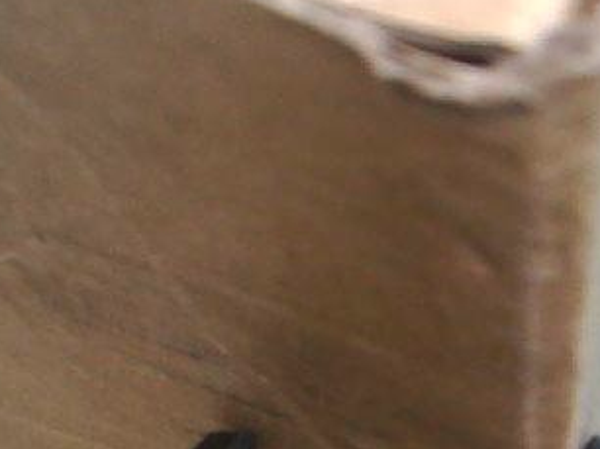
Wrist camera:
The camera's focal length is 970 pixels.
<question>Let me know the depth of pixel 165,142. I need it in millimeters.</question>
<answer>About 91 millimeters.</answer>
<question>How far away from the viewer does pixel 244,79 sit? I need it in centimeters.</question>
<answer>Estimated at 8.1 centimeters.</answer>
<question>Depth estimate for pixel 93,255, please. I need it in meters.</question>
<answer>Estimated at 0.111 meters.</answer>
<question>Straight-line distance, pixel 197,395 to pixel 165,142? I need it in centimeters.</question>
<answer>Just about 4.3 centimeters.</answer>
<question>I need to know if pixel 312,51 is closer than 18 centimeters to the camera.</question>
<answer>Yes</answer>
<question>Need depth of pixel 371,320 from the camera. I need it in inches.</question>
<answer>The depth is 3.7 inches.</answer>
